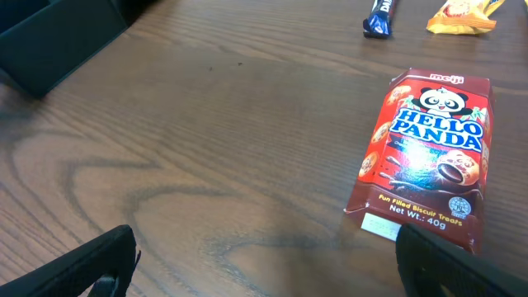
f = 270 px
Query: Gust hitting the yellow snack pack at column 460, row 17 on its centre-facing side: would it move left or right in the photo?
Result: right
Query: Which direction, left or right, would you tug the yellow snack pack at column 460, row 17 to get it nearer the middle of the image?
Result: left
